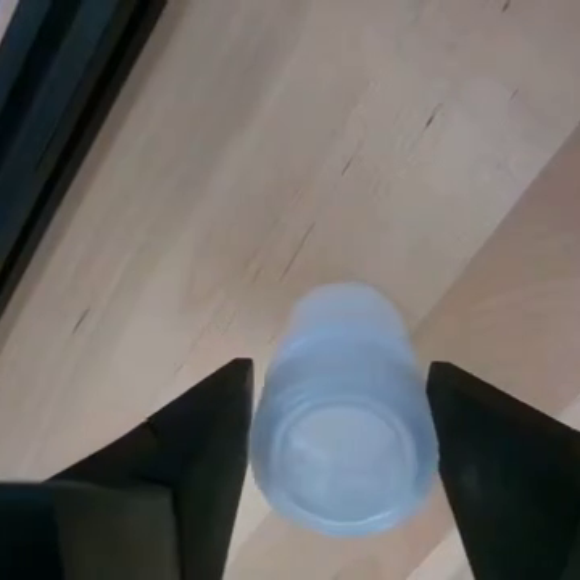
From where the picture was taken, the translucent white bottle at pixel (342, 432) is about 3.5 in away.
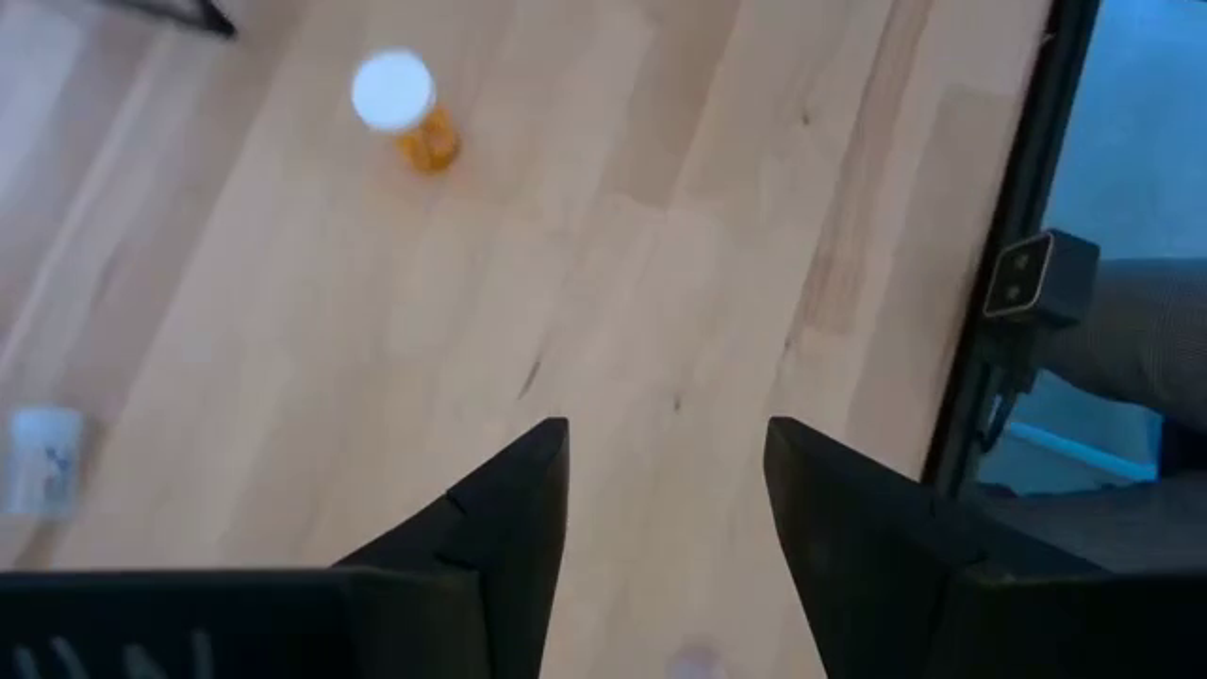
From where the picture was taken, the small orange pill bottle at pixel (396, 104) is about 13.1 in away.
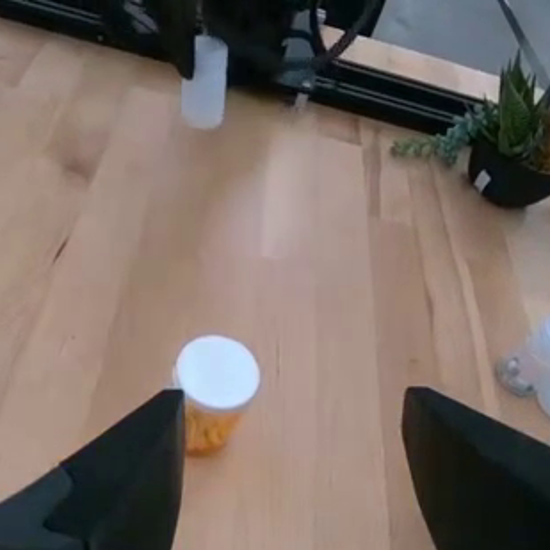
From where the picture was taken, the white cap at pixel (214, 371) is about 12.0 in away.
